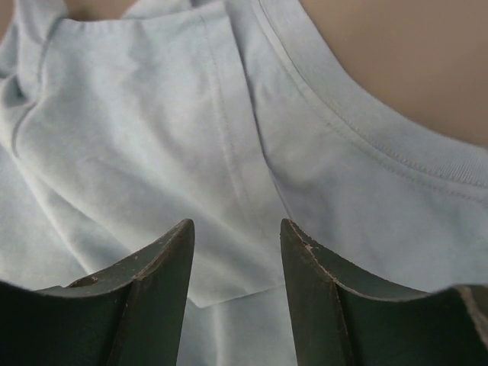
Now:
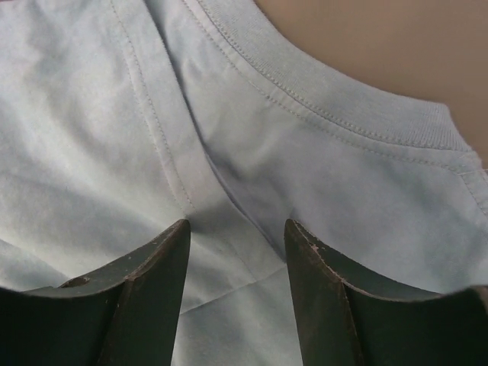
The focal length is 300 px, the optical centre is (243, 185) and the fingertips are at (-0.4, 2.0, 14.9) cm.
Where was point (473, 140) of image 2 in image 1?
out of view
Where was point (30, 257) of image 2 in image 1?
[102, 232]
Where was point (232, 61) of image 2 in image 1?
[300, 90]
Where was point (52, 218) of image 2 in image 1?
[128, 202]
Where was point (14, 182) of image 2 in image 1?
[101, 168]
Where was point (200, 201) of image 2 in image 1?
[258, 206]
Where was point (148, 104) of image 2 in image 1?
[223, 117]
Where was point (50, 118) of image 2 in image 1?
[138, 118]
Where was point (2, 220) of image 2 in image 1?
[88, 198]
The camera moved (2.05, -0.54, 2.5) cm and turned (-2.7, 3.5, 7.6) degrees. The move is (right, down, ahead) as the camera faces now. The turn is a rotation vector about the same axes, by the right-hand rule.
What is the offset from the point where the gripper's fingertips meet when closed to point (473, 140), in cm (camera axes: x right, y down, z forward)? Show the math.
Match in image 1: out of view, so can't triangulate
Depth by eye ≈ 13.0 cm
Right of the camera = (x - centre x) × depth / focal length = (473 - 243) × 13.0 / 300 = 10.0 cm
Down from the camera = (y - centre y) × depth / focal length = (140 - 185) × 13.0 / 300 = -1.9 cm
Offset = (right, down, depth) - fingertips = (10.0, -1.9, 13.0) - (-0.4, 2.0, 14.9) = (10.4, -3.9, -1.9) cm
Would the fingertips close on that exact spot? no
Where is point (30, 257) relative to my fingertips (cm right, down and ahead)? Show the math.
Match in image 1: (102, 232)
Lens distortion: small
With the camera's turn undone = (102, 232) rotated by (2.7, -3.5, -7.6) degrees = (87, 239)
Shift in x = 87 - 30 = 57 px
Pixels from centre = 87 - 243 = -156 px
Depth = (focal length × move right - pixels from centre × move ahead) / shift = (300 × 2.05 - (-156) × 2.5) / 57 = (615 - (-390)) / 57 = 1005 / 57 = 17.6 cm
Right of the camera ≈ -12.8 cm
Down from the camera ≈ 4.3 cm
Offset = (right, down, depth) - fingertips = (-12.8, 4.3, 17.6) - (-0.4, 2.0, 14.9) = (-12.4, 2.3, 2.7) cm
Would the fingertips close on that exact spot? no
